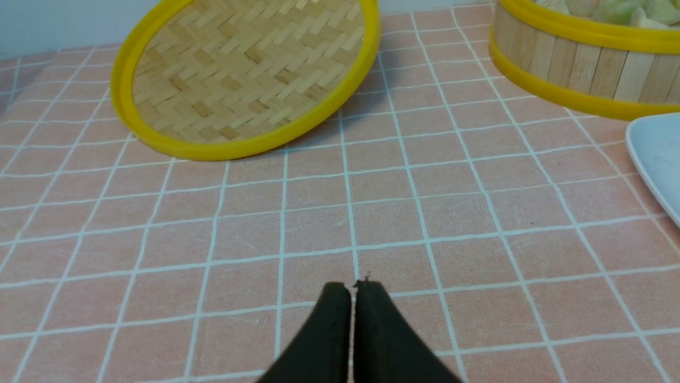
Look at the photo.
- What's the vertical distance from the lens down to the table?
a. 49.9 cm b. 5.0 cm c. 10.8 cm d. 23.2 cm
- d. 23.2 cm
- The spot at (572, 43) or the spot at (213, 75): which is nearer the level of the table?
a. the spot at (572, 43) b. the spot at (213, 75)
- b. the spot at (213, 75)
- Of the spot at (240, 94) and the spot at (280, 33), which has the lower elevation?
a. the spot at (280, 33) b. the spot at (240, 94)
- b. the spot at (240, 94)
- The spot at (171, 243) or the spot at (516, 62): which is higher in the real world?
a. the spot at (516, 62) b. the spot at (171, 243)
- a. the spot at (516, 62)
